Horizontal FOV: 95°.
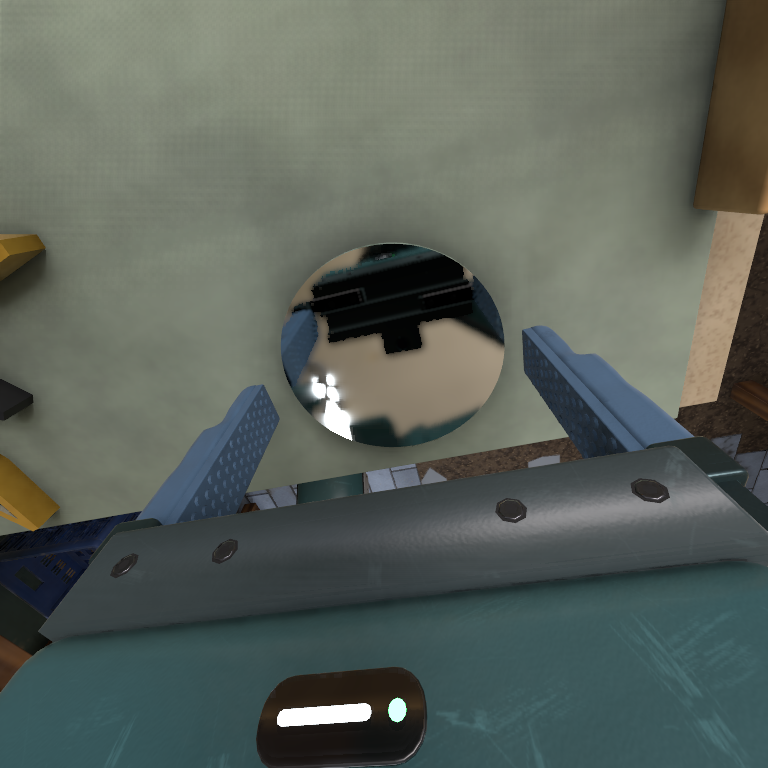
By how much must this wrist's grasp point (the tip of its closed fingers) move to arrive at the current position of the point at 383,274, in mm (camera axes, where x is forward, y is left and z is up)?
(-7, 3, 42)

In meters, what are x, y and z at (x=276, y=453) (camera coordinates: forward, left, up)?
(0.223, 0.068, -0.044)

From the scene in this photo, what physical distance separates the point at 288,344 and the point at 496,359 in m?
0.10

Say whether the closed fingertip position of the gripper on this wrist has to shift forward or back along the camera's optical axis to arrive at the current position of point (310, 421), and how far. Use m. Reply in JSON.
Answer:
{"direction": "forward", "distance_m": 0.057}

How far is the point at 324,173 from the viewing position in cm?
14.6

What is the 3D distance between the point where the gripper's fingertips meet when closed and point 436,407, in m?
0.04

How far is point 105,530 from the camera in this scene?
0.97m

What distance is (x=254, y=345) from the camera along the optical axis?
18.6 centimetres

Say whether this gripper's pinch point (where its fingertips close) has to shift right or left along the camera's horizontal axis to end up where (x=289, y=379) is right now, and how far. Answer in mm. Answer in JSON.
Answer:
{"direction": "left", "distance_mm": 49}

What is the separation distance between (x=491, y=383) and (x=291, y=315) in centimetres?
9.9

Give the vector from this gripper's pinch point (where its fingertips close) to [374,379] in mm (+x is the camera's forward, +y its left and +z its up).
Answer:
(18, 8, -1)

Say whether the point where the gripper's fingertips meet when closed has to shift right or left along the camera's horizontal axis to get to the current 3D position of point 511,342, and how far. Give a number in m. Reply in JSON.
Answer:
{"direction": "right", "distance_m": 0.063}

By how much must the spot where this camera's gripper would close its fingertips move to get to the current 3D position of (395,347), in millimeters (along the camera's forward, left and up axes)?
(9, -2, 14)

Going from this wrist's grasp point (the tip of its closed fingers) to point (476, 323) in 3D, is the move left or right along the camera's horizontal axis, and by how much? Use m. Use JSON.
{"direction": "right", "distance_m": 0.038}

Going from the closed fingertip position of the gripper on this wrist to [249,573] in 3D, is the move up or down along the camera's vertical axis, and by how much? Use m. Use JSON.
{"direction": "down", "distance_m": 0.034}

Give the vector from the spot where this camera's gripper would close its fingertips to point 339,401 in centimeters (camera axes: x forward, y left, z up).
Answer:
(2.4, 2.6, -1.2)

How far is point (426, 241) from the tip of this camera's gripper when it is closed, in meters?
0.06

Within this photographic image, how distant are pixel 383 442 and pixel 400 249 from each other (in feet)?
0.33

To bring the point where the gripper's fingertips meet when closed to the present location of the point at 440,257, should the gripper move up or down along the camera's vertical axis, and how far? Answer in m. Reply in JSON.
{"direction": "up", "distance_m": 0.048}

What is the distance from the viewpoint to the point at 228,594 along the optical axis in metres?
0.06
